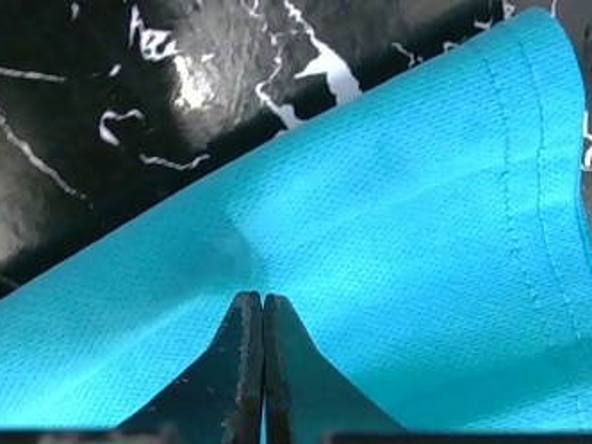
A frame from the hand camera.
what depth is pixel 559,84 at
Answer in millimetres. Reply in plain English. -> Depth: 140 mm.
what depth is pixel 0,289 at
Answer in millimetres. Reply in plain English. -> Depth: 140 mm.
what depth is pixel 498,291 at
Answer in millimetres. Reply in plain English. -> Depth: 170 mm.
